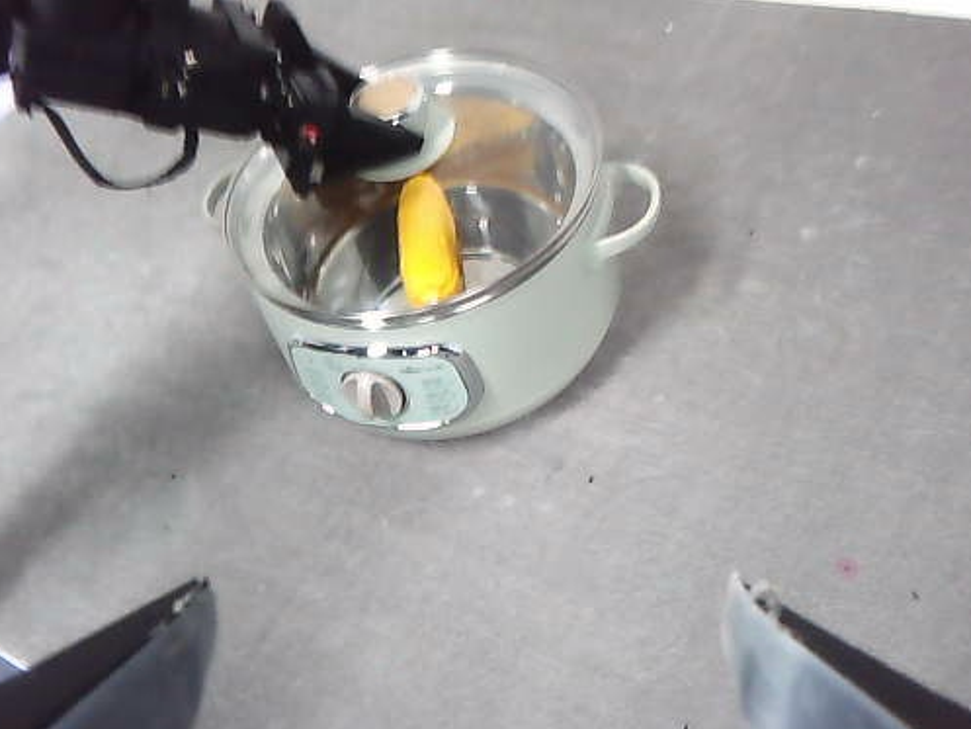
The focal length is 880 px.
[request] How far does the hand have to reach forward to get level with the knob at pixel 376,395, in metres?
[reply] 0.392 m
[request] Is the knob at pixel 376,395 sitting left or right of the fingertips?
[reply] Left
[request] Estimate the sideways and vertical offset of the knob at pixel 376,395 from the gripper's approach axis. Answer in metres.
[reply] Left: 0.065 m; down: 0.096 m
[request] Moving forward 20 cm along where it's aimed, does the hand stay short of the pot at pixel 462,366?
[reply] Yes
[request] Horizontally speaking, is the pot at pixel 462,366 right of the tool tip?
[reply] No
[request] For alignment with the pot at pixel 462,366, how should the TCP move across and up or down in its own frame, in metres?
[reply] Left: 0.013 m; down: 0.076 m
